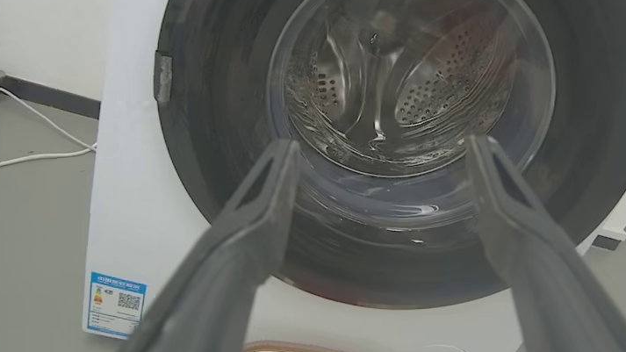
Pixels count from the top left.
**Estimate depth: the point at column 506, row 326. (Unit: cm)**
Roughly 61.5 centimeters.

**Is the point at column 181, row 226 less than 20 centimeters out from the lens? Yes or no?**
No.

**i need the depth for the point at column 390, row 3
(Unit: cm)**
Roughly 41.7 centimeters.

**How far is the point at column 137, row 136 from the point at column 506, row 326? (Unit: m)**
Roughly 0.548 meters.

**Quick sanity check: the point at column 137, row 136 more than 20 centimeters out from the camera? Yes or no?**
Yes.

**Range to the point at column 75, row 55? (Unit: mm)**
Roughly 1084 millimeters.

